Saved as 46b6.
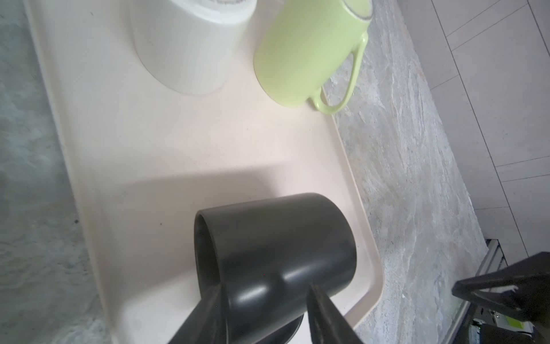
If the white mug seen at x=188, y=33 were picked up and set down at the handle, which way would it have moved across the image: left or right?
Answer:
Right.
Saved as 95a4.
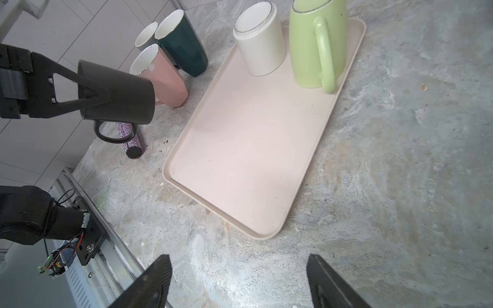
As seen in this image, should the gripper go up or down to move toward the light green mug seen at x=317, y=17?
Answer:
Up.
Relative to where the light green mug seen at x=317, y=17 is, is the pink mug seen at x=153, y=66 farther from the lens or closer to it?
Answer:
Farther.
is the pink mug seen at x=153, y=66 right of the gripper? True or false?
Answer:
False.
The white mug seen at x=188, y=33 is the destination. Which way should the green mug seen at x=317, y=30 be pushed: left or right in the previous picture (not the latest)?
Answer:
Left.
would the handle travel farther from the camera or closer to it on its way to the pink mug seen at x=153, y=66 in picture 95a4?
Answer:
Farther.
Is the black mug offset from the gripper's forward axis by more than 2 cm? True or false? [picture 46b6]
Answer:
False.
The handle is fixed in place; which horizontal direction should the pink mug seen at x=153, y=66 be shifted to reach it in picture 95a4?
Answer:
Right.
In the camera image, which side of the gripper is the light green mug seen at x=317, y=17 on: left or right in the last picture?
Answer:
Right.
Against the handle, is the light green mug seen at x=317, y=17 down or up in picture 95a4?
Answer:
Up.
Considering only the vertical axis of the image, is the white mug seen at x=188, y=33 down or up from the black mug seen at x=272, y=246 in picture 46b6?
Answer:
Up.
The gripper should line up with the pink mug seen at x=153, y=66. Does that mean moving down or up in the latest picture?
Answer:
Up.
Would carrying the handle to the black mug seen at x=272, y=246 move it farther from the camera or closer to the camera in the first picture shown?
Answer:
Closer.
